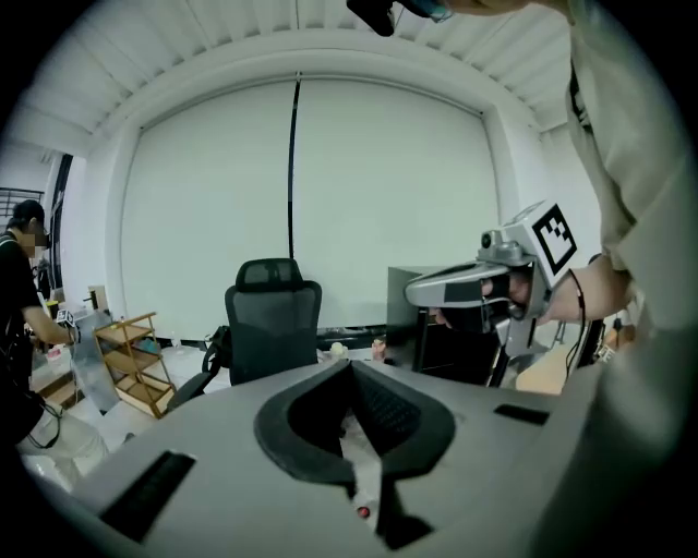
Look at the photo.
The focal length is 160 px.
Could you estimate how far pixel x=209, y=313 is from the camera, in cm? Return JSON.
Answer: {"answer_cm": 101.9}
Which one's nearer, pixel x=268, y=251 or pixel x=233, y=330? Return JSON.
Answer: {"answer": "pixel x=233, y=330"}
Estimate how far from the lens pixel x=260, y=279 is. Measure in cm. Return JSON.
Answer: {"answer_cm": 83.9}
Tell me the distance from the viewpoint to pixel x=458, y=237. Measure in cm. Return JSON.
Answer: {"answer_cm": 111.5}
